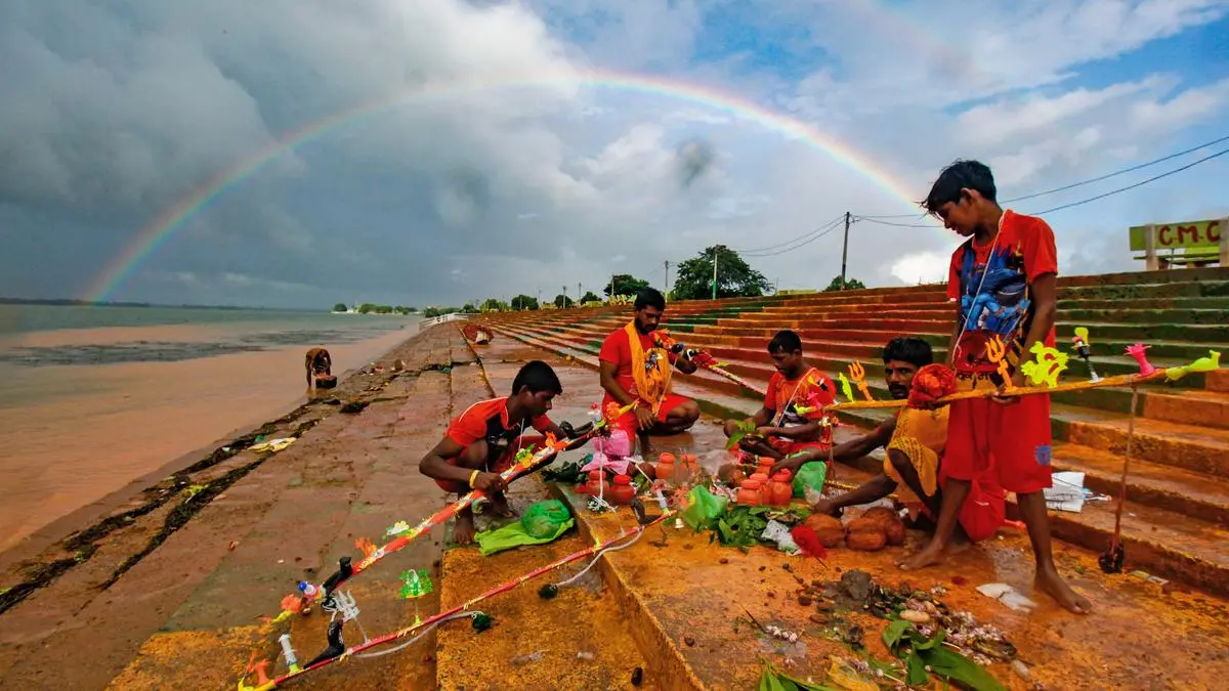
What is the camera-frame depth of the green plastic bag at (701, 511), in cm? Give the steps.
Opposite edges: (711, 490), (693, 530)
Actual size across the line of sight: about 23.4 cm
Size in the image = sqrt((711 - 693)^2 + (530 - 490)^2) = 44 px
Focal length: about 570 px
Depth = focal length * actual size / size in the image = 570 * 23.4 / 44 = 303.1 cm
